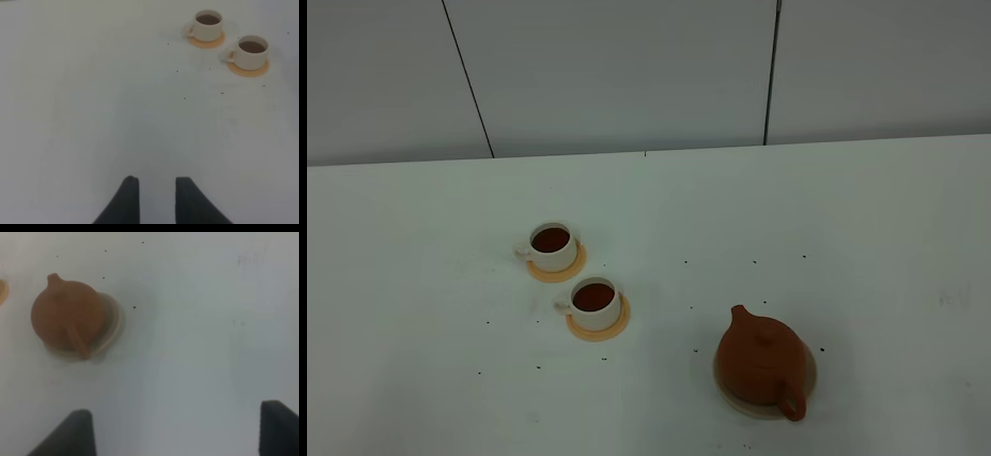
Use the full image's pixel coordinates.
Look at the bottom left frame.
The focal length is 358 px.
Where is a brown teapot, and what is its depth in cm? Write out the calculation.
Location: (65, 313)
Opposite edges: (54, 348), (83, 283)
Size in the image = sqrt((83 - 54)^2 + (348 - 283)^2) = 71 px
Physical size: about 8.9 cm
Distance = focal length * physical size / size in the image = 358 * 8.9 / 71 = 44.9 cm
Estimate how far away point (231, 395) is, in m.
0.376
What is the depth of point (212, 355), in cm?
41.2
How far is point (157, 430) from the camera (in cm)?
37.4
